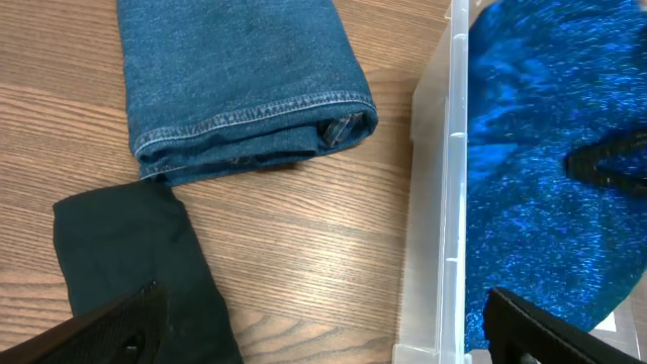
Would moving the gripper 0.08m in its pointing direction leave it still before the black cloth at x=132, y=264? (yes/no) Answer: yes
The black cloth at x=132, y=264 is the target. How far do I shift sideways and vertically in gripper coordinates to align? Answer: left by 14.9cm / down by 9.6cm
